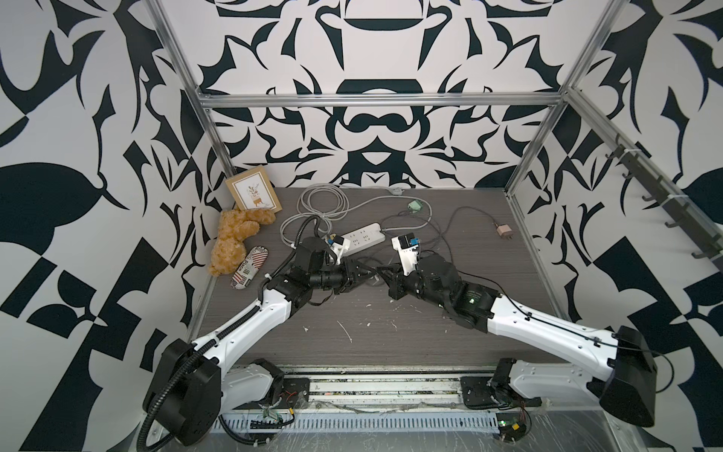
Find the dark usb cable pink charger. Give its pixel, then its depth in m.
(444, 226), 1.114 m
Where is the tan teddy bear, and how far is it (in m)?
(236, 225), 0.991 m
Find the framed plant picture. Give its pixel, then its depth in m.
(253, 189), 1.073 m
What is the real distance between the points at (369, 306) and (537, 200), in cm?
76.5
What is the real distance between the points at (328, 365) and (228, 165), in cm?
83.0
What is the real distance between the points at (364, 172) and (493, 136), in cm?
51.4
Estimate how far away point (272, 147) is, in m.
1.10
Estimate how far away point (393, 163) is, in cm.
116.1
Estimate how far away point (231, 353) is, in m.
0.45
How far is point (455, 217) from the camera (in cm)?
114.0
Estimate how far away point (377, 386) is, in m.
0.77
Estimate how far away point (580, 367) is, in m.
0.45
